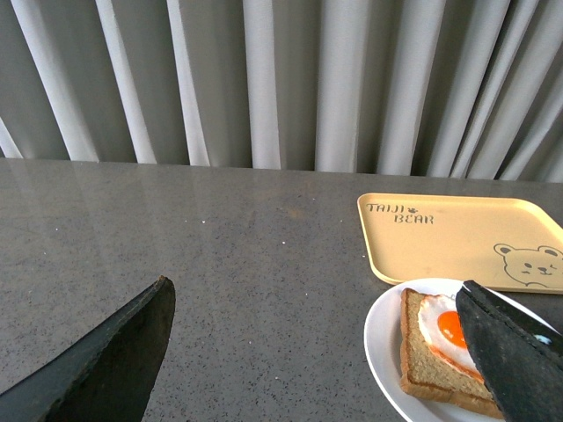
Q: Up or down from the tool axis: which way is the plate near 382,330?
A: For pointing at the plate near 382,330, the required vertical shift in the tool frame is down.
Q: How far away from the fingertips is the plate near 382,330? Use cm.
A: Straight-line range from the fingertips to the plate near 382,330: 28.3 cm.
